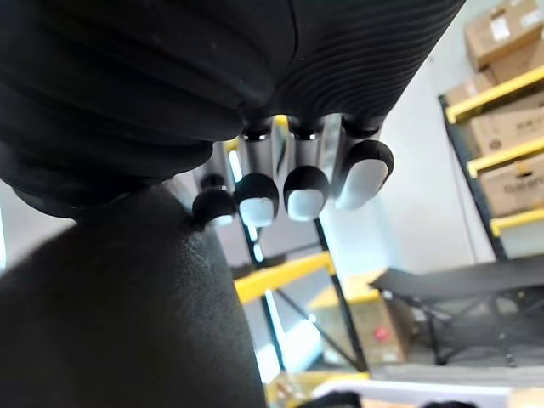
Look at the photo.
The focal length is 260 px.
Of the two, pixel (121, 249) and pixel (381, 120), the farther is pixel (381, 120).
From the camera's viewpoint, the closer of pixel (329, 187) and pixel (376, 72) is pixel (376, 72).
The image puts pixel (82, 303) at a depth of 6.0cm.
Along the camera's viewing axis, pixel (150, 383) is 6.5cm out.
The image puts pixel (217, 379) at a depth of 8.3cm.
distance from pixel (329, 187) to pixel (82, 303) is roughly 9.5cm
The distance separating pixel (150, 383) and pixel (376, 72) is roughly 9.9cm.
